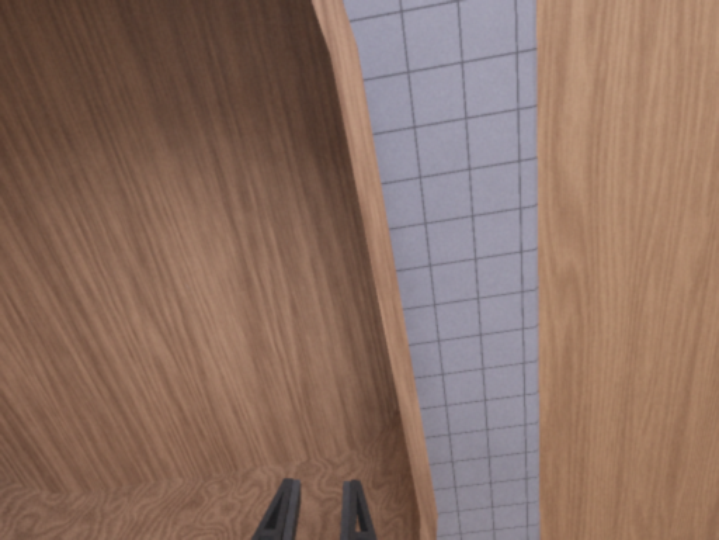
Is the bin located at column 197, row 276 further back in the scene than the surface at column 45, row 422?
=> nope
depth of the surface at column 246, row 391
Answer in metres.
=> Depth: 0.214 metres.
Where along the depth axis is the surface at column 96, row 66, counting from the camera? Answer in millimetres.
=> Roughly 156 millimetres.
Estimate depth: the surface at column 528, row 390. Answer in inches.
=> About 8.6 inches from the camera.
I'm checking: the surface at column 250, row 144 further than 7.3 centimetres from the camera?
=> yep
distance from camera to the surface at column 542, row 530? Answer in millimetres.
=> 1433 millimetres, roughly.
